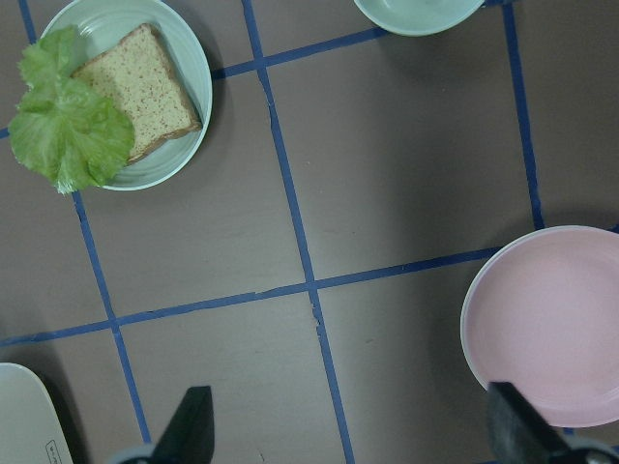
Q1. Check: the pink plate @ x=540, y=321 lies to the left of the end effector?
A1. No

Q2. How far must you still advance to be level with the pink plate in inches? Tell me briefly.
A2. About 11.7 inches, forward only.

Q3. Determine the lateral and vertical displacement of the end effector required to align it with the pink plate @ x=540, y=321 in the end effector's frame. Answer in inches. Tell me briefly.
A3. Shift 8.6 inches right and 2.6 inches down.

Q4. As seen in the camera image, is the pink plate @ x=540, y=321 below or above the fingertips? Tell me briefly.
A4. The pink plate @ x=540, y=321 appears above the fingertips in the camera image.

